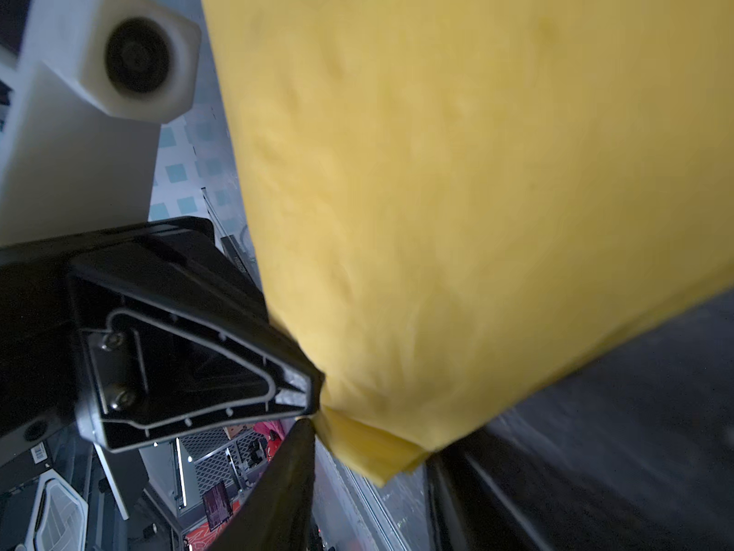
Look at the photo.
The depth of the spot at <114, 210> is 11.7cm.
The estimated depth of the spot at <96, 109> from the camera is 9.2cm.
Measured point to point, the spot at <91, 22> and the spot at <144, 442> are 11.7cm apart.
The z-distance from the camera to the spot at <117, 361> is 10.3cm.
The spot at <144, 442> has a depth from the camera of 10.7cm.
